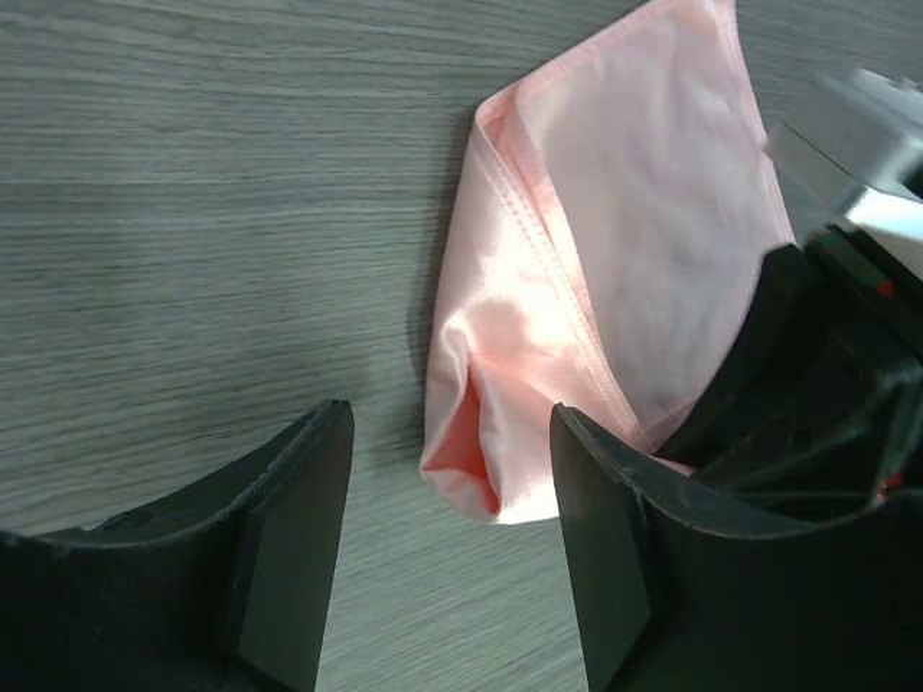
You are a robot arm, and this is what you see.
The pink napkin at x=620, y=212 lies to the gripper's right.
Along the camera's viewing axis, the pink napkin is 0.246 m out.
